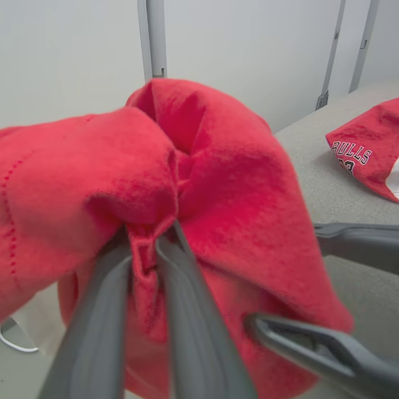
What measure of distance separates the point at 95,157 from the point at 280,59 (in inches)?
45.71

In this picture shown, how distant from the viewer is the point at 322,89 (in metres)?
1.475

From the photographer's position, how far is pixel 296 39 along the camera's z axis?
3.591ft

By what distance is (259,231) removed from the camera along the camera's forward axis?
0.280 feet

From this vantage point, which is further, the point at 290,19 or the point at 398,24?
the point at 398,24

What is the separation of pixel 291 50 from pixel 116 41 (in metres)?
0.805

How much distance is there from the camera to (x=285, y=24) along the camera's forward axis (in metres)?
0.997

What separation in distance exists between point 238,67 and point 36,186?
3.083ft

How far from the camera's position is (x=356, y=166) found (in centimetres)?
44.9

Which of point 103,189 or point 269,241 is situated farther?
point 269,241

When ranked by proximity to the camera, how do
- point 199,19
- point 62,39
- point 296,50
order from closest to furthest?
point 62,39 → point 199,19 → point 296,50

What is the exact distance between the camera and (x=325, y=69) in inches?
55.09

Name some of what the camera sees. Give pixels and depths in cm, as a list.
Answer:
- red jersey (391, 138): 44.2 cm
- clothing (63, 194): 6.4 cm

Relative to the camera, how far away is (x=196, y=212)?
9.1cm

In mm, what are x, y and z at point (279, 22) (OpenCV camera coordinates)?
(277, -618, 960)

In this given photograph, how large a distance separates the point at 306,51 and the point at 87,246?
136.3 cm

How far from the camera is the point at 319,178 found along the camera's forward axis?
487 mm

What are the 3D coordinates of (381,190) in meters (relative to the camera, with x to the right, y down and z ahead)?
(0.258, -0.014, 0.429)
